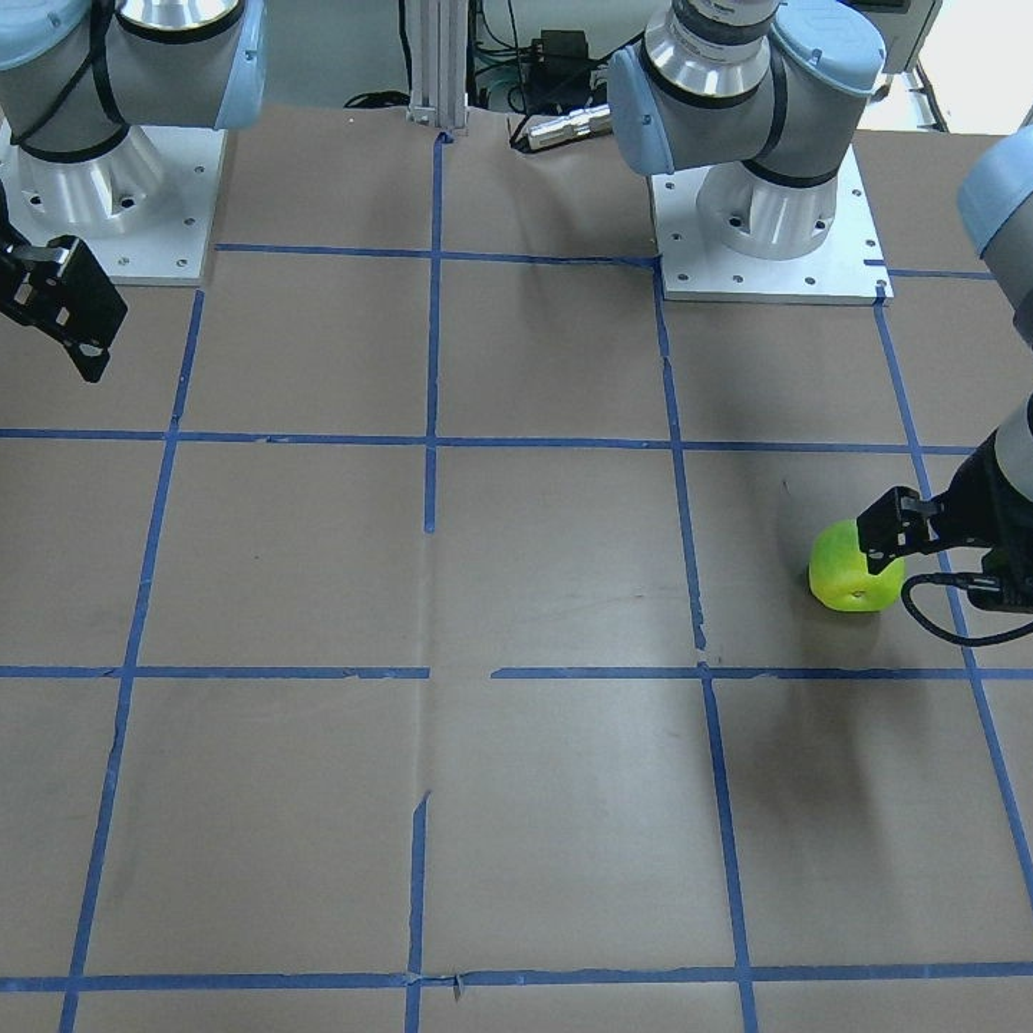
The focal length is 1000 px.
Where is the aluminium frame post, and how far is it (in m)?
(438, 26), 1.090 m
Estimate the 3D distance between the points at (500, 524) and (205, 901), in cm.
40.1
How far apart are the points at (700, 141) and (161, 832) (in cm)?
76.2
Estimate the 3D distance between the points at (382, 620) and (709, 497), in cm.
33.0
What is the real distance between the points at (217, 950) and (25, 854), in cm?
17.0
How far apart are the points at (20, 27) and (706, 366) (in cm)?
70.8
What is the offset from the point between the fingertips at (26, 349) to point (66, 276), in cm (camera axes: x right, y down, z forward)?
6.6, -2.0, -9.6
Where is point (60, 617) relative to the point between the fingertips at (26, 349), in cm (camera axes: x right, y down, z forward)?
-9.8, 18.5, 26.6
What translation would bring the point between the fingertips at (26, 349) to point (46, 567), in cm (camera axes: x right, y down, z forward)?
-12.1, 14.2, 28.9
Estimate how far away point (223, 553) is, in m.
0.902
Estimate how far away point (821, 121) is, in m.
0.960
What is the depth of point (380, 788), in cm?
80.2
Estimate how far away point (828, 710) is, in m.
0.855
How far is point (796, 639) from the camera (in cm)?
88.6
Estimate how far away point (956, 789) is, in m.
0.827
